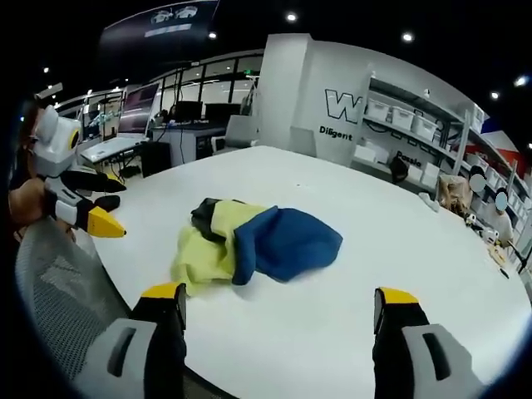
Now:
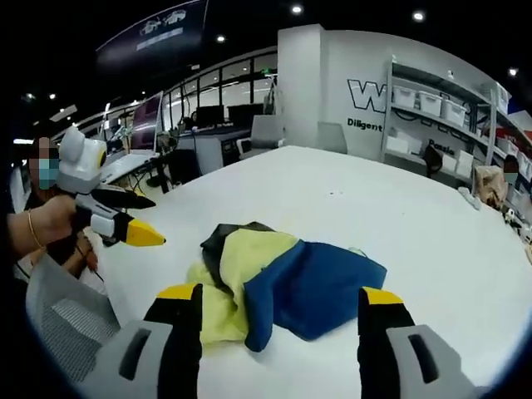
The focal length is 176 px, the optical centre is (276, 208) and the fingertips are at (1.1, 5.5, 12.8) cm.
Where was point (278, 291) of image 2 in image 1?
[257, 242]
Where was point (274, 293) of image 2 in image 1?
[255, 241]
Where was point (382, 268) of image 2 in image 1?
[339, 235]
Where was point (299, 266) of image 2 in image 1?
[272, 225]
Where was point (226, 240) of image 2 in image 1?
[216, 205]
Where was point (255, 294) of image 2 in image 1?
[243, 236]
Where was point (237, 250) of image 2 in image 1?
[225, 212]
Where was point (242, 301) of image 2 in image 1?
[232, 243]
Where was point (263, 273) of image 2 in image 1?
[248, 223]
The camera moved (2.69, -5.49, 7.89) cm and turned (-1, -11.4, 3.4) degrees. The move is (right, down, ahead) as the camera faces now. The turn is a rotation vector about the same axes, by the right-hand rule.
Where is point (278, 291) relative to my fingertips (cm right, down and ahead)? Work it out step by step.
Same point in image 1: (257, 242)
Lens distortion: too large to triangulate
Depth ≈ 20.4 cm
Right of the camera ≈ 0.3 cm
Down from the camera ≈ 10.6 cm
Offset = (right, down, depth) - fingertips = (0.3, 10.6, 20.4) - (1.1, 5.5, 12.8) = (-0.8, 5.1, 7.6) cm
Between the fingers? no
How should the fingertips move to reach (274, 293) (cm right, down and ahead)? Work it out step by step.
Same point in image 1: (255, 241)
Lens distortion: too large to triangulate
Depth ≈ 20.0 cm
Right of the camera ≈ -0.2 cm
Down from the camera ≈ 10.5 cm
Offset = (right, down, depth) - fingertips = (-0.2, 10.5, 20.0) - (1.1, 5.5, 12.8) = (-1.3, 5.0, 7.2) cm
Between the fingers? no
